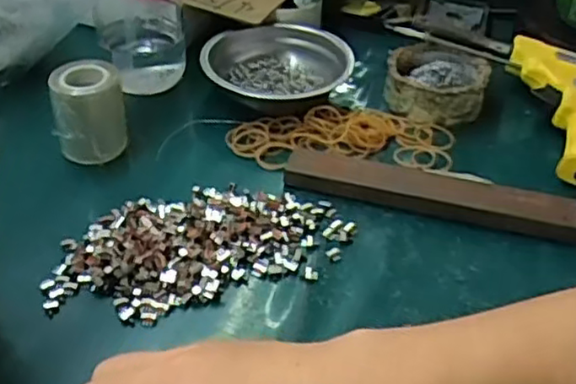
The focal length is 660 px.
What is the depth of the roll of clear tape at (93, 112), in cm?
50.1
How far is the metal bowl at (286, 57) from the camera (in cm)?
57.3
